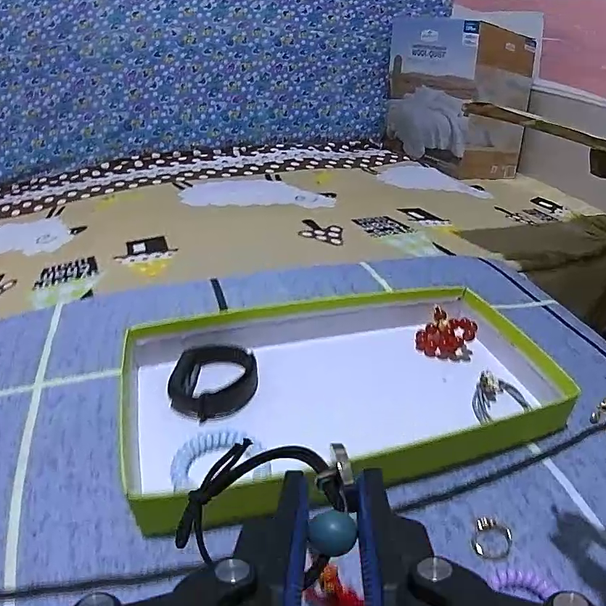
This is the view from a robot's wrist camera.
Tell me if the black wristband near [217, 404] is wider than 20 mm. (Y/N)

Y

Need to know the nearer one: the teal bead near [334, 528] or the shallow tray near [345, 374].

the teal bead

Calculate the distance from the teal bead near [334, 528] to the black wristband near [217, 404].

~170 mm

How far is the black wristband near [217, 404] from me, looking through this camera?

~264 mm

